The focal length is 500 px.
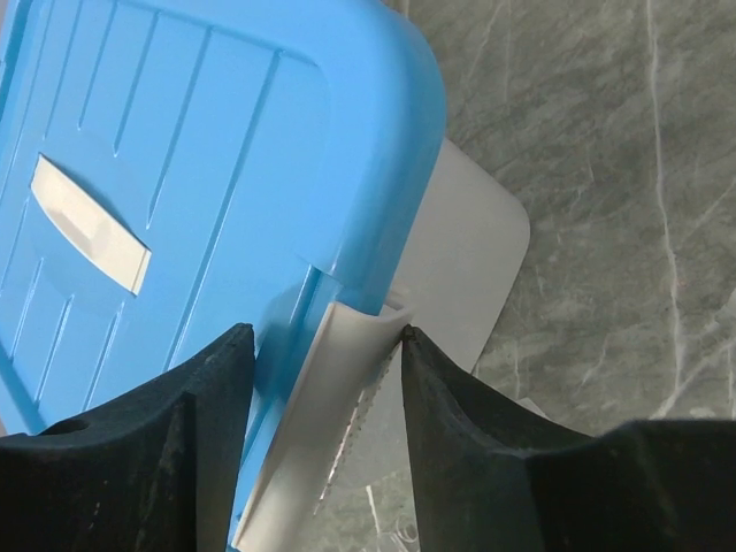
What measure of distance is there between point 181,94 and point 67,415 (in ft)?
0.516

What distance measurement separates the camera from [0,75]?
0.307 m

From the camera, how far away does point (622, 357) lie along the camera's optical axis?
0.257 meters

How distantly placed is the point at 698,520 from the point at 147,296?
0.652 ft

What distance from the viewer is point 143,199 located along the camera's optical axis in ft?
0.663

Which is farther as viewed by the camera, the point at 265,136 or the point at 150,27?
the point at 150,27

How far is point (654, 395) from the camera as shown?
24.7cm

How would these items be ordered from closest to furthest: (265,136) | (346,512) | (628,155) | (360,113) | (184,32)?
(360,113), (265,136), (184,32), (628,155), (346,512)

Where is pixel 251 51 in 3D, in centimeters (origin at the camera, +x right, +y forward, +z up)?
(-4.1, 17.1, 7.8)

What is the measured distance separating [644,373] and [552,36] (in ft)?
0.633

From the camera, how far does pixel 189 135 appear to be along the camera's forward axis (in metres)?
0.188

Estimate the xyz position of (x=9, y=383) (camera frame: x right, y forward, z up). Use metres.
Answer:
(-0.197, 0.263, -0.059)

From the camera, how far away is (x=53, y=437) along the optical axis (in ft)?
0.210

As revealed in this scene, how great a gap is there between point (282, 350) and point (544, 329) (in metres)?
0.180

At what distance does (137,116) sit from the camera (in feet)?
0.687

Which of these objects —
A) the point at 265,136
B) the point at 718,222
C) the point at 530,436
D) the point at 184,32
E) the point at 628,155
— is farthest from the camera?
the point at 628,155

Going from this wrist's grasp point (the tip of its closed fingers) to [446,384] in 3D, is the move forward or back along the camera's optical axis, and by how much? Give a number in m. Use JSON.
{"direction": "back", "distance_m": 0.051}

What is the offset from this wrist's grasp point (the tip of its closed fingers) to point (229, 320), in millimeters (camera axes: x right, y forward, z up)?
(-35, 19, 3)

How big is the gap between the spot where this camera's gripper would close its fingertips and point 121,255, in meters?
0.114

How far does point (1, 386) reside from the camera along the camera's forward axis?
0.264m

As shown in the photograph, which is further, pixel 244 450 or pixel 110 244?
pixel 110 244

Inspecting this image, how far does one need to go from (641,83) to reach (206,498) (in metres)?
0.280

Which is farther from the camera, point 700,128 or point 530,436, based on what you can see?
point 700,128

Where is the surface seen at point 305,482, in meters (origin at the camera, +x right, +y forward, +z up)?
(-0.018, 0.144, -0.060)

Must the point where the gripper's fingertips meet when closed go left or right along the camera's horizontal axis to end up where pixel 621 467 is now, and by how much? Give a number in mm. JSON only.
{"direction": "right", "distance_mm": 31}

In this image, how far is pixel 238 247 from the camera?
16.8 centimetres
